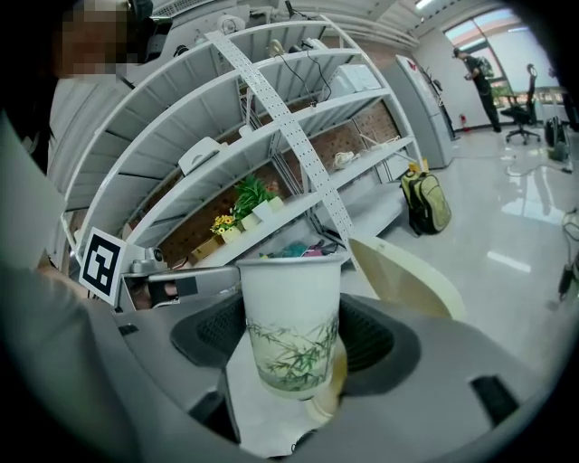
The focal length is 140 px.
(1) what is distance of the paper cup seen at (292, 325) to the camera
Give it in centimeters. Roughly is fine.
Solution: 6 cm or so.
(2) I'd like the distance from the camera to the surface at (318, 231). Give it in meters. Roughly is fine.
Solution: The depth is 1.37 m.
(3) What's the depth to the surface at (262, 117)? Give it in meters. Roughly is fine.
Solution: Depth: 1.06 m.
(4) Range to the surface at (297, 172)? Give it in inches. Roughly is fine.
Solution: The camera is 51 in from the surface at (297, 172).
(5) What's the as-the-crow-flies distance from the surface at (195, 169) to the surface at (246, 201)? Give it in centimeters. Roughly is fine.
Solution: Around 30 cm.
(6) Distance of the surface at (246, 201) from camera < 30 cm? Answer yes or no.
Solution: No.
